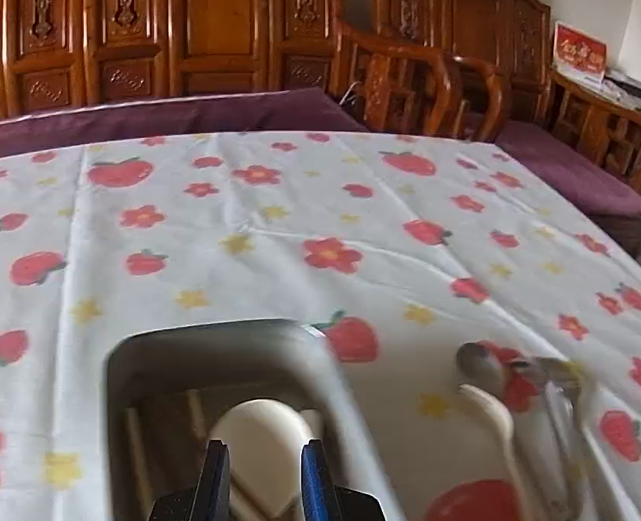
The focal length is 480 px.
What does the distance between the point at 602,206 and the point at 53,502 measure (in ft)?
4.066

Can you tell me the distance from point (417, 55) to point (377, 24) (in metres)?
0.488

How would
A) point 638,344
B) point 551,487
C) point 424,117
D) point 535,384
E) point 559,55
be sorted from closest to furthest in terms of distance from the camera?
point 551,487 < point 535,384 < point 638,344 < point 424,117 < point 559,55

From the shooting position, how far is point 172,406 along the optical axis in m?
0.262

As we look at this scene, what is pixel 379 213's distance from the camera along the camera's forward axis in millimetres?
506

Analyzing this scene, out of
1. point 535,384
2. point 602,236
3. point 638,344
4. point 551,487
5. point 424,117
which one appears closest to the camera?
point 551,487

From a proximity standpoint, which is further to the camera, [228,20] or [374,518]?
[228,20]

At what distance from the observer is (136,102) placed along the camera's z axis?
1.072m

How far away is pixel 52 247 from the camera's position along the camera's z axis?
380mm

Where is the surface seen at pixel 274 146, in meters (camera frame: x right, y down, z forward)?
(-0.058, -0.153, 0.622)

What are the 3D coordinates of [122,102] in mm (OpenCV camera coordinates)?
(-498, -431, 1118)

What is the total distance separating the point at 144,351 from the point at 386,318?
0.192 metres

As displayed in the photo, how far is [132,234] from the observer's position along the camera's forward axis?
412 mm

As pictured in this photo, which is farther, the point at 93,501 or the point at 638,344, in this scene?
the point at 638,344

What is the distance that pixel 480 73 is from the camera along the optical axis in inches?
35.06

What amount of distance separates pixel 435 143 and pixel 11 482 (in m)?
0.723

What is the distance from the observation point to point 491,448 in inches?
10.91

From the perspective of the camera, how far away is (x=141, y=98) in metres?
1.139

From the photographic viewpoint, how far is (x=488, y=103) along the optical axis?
3.083ft

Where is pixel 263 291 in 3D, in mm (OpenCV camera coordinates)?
(-44, 24, 369)

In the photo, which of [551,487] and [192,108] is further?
[192,108]

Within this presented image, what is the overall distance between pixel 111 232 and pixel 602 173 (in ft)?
4.292

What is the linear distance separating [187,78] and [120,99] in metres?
0.183
